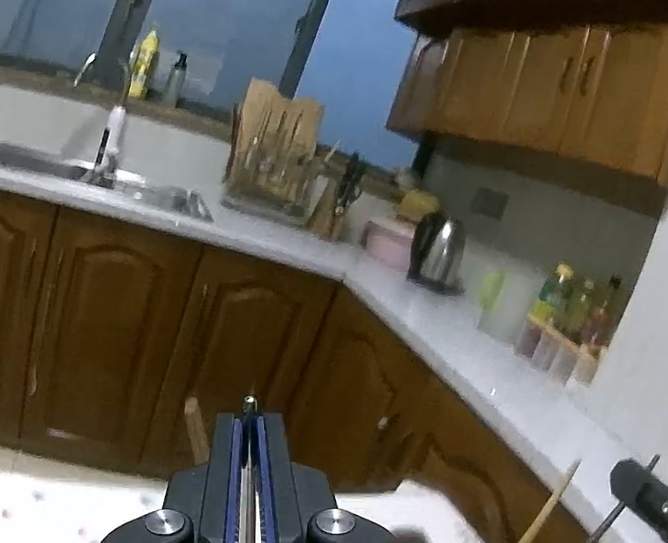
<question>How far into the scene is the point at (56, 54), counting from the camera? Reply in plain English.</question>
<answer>The camera sees the point at (56, 54) at a depth of 1455 millimeters.</answer>
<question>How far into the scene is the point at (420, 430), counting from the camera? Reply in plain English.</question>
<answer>The camera sees the point at (420, 430) at a depth of 833 millimeters.</answer>
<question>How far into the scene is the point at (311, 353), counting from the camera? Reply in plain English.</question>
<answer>The camera sees the point at (311, 353) at a depth of 1218 millimeters.</answer>
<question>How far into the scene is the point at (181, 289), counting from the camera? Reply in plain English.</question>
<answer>The camera sees the point at (181, 289) at a depth of 1049 millimeters.</answer>
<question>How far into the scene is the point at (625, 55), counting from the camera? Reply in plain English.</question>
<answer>The camera sees the point at (625, 55) at a depth of 884 millimeters.</answer>
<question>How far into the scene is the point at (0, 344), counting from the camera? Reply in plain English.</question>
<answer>The camera sees the point at (0, 344) at a depth of 940 millimeters.</answer>
